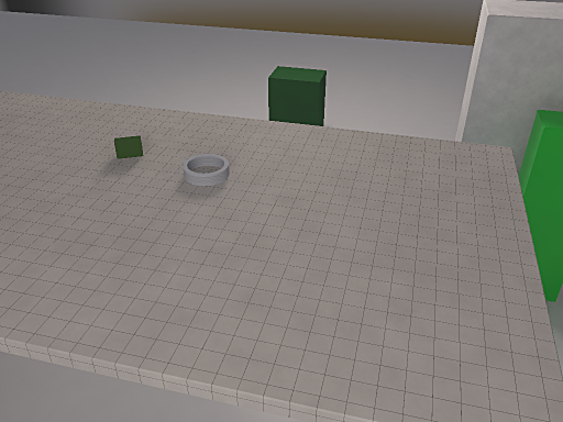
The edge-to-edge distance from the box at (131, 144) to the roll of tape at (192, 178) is 12.2 centimeters.
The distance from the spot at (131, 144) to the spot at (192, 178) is 18.8 centimeters.
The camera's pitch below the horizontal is 33°.
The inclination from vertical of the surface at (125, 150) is 0°.
